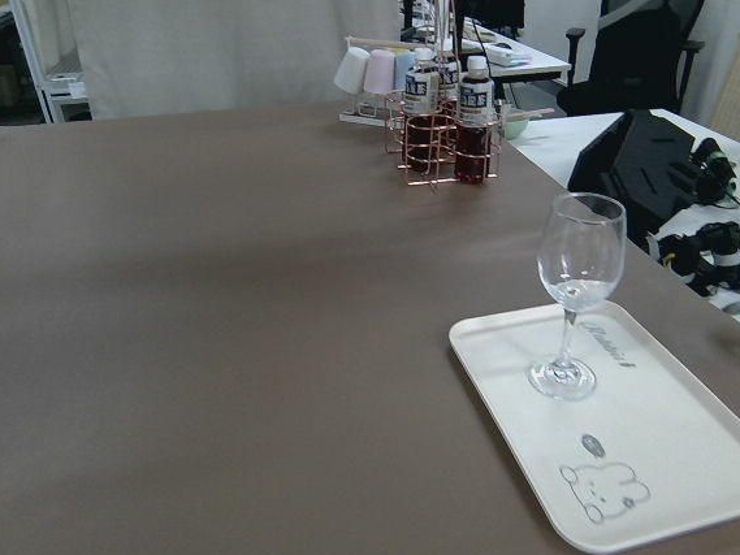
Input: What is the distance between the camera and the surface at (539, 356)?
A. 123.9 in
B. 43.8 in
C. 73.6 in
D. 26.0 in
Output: D
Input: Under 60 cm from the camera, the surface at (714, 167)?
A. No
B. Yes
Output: A
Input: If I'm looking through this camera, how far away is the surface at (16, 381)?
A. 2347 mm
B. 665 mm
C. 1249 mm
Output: B
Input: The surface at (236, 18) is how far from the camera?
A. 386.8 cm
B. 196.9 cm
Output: B
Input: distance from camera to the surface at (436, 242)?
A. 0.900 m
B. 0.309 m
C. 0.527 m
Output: A
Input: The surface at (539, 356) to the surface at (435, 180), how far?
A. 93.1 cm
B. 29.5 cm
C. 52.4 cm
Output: C
